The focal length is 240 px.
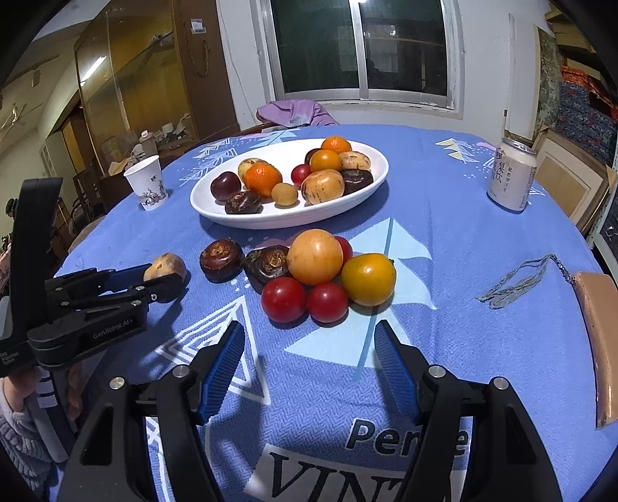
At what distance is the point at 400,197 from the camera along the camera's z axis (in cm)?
27.0

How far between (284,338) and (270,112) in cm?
120.0

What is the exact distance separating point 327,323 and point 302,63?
160.3cm

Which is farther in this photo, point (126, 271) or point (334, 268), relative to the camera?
point (126, 271)

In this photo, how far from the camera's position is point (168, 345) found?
6.25 inches

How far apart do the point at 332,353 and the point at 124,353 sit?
17.9 cm

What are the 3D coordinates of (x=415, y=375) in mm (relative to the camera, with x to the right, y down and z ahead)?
(39, 41, 75)

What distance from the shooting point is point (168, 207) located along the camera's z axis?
13.39 inches

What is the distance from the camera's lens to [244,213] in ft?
0.78

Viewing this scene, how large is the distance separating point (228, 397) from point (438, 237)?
227 millimetres

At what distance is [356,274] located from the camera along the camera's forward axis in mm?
150

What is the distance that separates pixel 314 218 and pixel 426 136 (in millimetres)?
435

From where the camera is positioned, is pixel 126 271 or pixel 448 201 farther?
pixel 448 201

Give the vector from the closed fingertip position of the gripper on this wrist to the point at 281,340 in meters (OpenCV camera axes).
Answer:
(-0.021, 0.016, 0.026)

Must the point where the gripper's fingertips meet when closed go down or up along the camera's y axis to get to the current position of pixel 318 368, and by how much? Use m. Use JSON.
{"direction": "down", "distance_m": 0.029}

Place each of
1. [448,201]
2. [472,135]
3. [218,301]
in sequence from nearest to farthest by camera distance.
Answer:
[218,301], [448,201], [472,135]

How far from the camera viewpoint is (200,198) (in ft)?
0.90

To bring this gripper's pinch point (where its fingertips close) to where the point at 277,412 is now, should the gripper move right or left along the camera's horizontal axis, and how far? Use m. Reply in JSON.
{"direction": "left", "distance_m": 0.021}

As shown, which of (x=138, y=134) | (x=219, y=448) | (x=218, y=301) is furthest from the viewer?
(x=138, y=134)

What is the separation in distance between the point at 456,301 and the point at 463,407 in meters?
0.11

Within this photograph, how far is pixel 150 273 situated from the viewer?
18.3 cm

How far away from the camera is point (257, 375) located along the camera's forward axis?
13.8 centimetres

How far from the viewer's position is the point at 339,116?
3.961ft

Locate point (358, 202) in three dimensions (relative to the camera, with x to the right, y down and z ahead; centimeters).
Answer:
(4.7, -6.0, 22.8)

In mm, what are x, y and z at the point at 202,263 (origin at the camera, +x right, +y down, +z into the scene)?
(-96, 0, 197)

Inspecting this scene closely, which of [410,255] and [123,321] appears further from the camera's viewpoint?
[410,255]

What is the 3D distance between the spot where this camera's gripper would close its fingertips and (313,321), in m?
0.04
